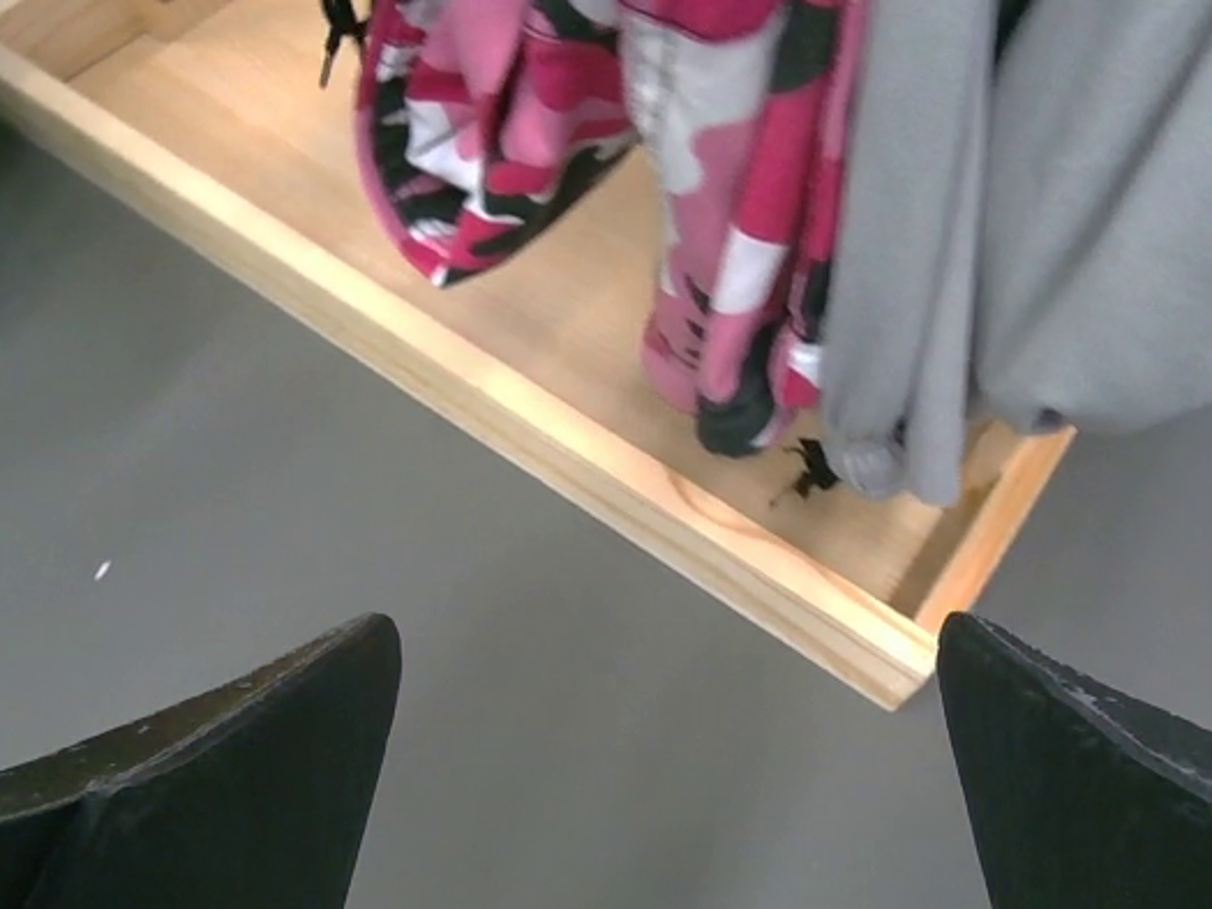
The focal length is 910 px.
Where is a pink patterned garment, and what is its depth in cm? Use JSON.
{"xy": [518, 70], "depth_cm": 22.2}
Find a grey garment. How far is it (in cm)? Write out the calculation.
Pixel: (899, 324)
Edges: (842, 218), (976, 229)
Span in pixels = √((976 - 842)² + (229 - 218)²) = 134 px
True span ≈ 2.9 cm
Distance from the camera = focal length × true span / span in pixels = 910 × 2.9 / 134 = 19.7 cm
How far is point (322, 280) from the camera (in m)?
0.394
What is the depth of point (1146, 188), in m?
0.176
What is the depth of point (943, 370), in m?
0.222
